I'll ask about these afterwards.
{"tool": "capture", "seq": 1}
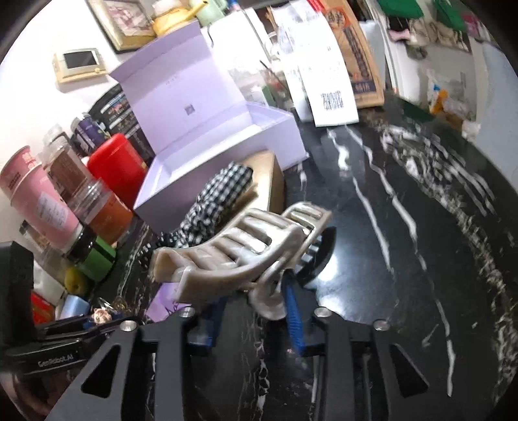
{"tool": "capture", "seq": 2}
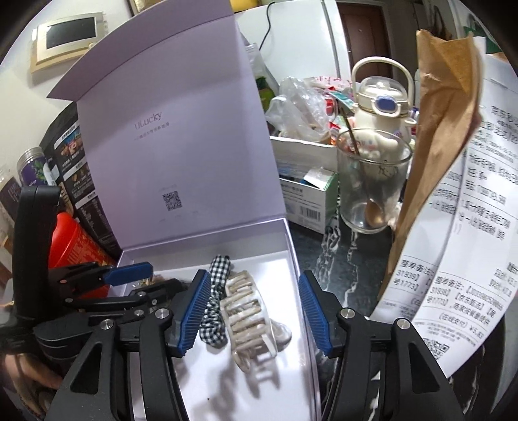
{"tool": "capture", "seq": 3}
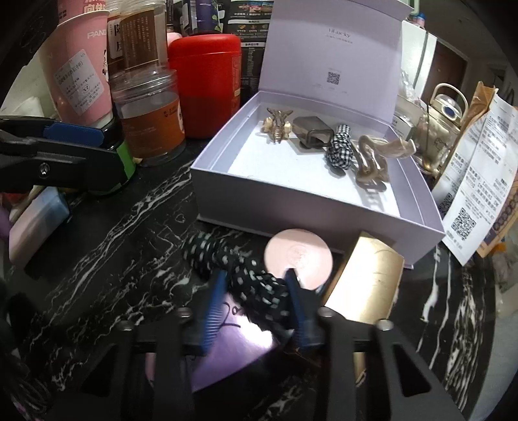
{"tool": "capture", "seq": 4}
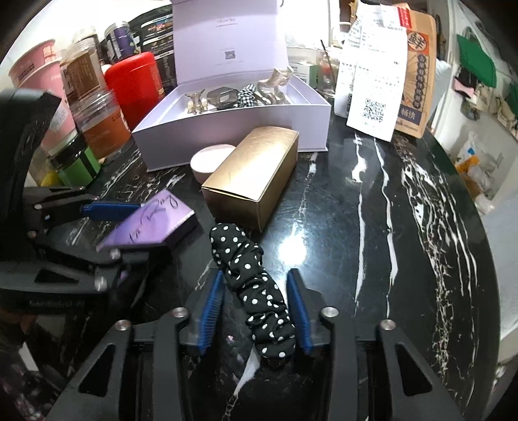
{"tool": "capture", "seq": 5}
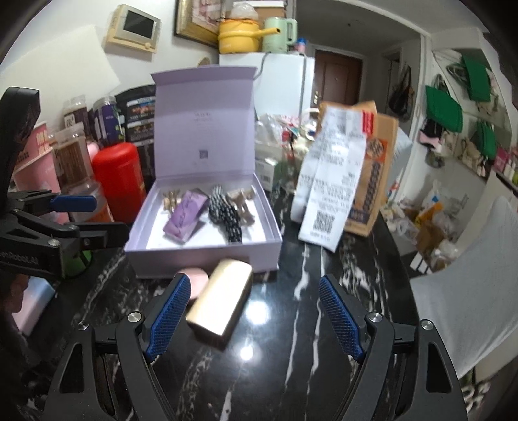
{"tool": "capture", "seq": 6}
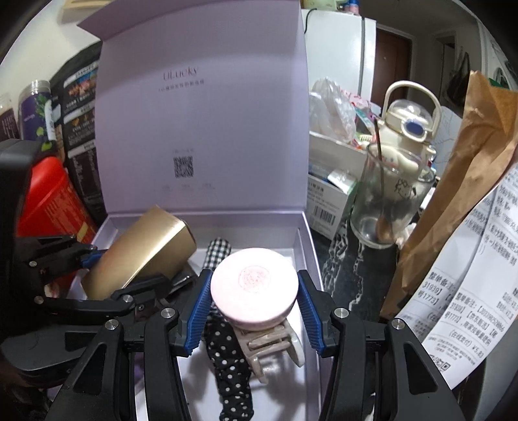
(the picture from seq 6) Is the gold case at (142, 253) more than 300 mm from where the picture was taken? No
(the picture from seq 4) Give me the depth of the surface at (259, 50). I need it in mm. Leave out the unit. 282
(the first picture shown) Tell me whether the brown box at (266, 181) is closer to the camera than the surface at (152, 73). Yes
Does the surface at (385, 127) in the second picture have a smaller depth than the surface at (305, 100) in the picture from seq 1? Yes
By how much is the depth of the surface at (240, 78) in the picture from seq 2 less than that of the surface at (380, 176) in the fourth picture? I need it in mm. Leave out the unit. 39
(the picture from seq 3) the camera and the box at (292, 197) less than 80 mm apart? No
